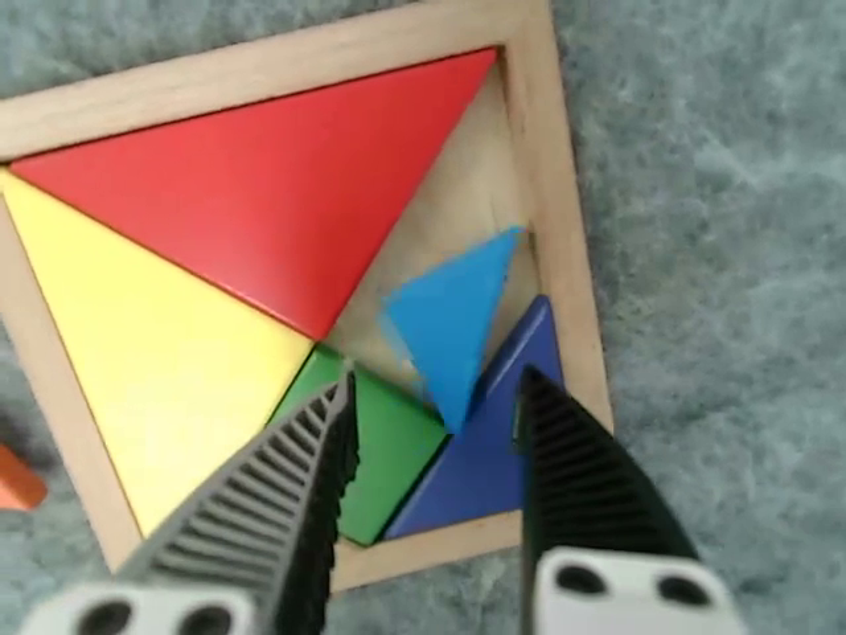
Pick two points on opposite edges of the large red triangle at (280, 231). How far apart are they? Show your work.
Actual size: about 4.6 cm
Edges: (251, 105), (305, 333)
Apparent size = sqrt((305 - 251)^2 + (333 - 105)^2) = 234 px
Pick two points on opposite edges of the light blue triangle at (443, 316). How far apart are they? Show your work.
Actual size: about 2.4 cm
Edges: (385, 299), (491, 331)
Apparent size = sqrt((491 - 385)^2 + (331 - 299)^2) = 111 px
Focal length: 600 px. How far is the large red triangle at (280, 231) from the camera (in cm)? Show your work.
Depth = focal length * actual size / apparent size = 600 * 4.6 / 234 = 11.8 cm
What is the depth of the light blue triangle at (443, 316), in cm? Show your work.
Depth = focal length * actual size / apparent size = 600 * 2.4 / 111 = 13.0 cm
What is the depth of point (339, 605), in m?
0.15
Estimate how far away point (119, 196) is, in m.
0.12
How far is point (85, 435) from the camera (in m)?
0.13
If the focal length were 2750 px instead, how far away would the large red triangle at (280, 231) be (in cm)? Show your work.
Depth = focal length * actual size / apparent size = 2750 * 4.6 / 234 = 54.1 cm
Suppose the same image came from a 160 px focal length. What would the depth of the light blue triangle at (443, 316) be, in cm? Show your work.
Depth = focal length * actual size / apparent size = 160 * 2.4 / 111 = 3.5 cm
